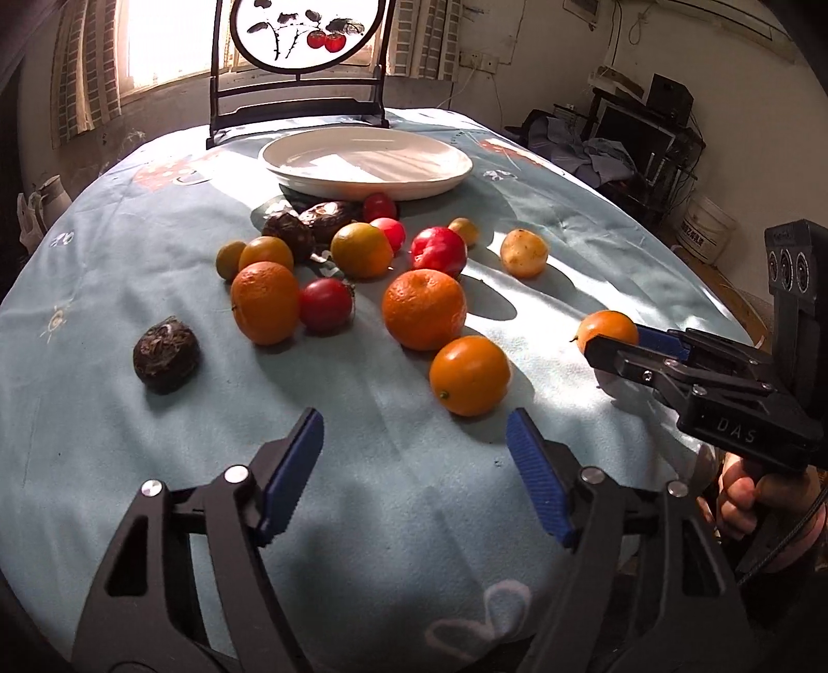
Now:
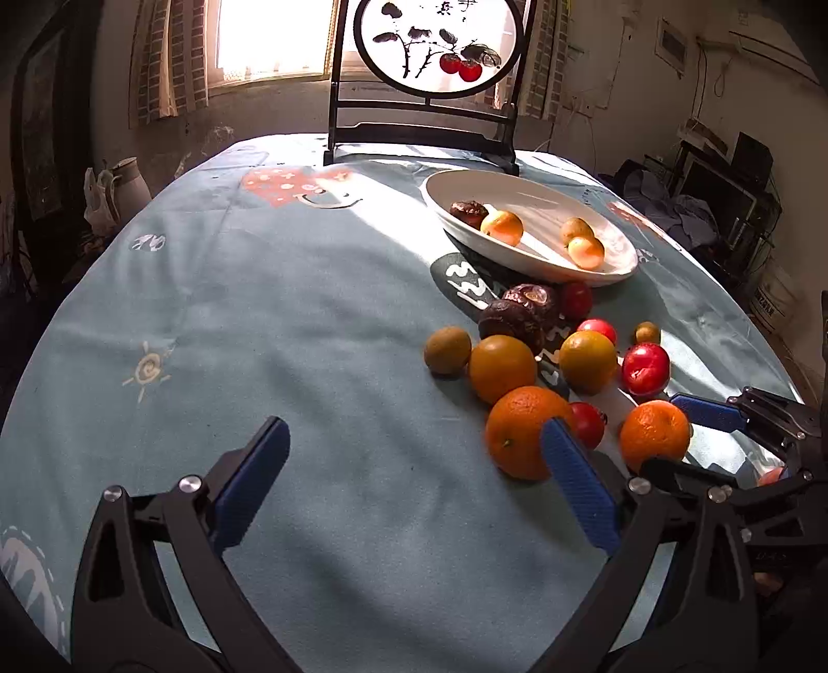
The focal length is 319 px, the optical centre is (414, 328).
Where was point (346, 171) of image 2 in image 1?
[218, 151]
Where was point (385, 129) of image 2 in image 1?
[261, 109]
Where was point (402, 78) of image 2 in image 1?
[274, 60]
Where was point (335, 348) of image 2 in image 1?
[164, 277]
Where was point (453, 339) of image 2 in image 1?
[230, 248]
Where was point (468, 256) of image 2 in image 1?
[290, 196]
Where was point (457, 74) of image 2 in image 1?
[323, 47]
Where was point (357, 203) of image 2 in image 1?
[217, 175]
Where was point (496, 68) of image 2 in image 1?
[359, 35]
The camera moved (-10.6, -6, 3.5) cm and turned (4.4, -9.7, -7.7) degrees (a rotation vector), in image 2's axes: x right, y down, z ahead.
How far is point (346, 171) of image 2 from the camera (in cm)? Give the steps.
Same point in image 1: (218, 151)
Lens distortion: too large to triangulate
Estimated depth ≈ 41.2 cm
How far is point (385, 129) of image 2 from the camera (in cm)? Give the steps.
Same point in image 1: (261, 109)
Lens distortion: too large to triangulate
Estimated depth ≈ 50.4 cm
